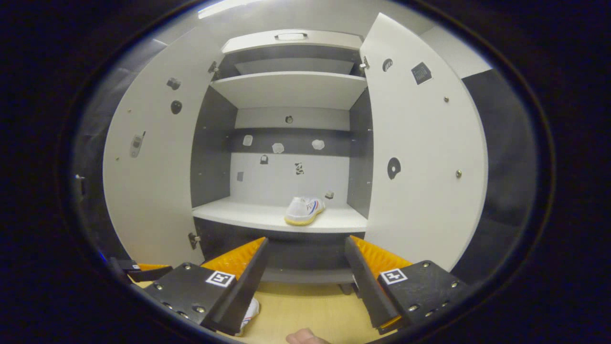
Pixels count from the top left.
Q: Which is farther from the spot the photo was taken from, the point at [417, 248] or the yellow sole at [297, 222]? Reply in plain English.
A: Comparing the point at [417, 248] with the yellow sole at [297, 222], the object at greater depth is the yellow sole at [297, 222].
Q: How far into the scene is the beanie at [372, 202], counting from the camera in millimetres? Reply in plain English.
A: No beanie in view, so I can't say.
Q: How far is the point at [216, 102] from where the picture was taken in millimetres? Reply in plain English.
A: Seen from the camera, the point at [216, 102] lies at a depth of 410 mm.
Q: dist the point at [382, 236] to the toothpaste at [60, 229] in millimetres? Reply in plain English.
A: I can't tell, because I don't see any toothpaste.
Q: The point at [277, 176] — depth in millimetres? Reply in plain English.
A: The point at [277, 176] appears at a camera distance of 616 mm.
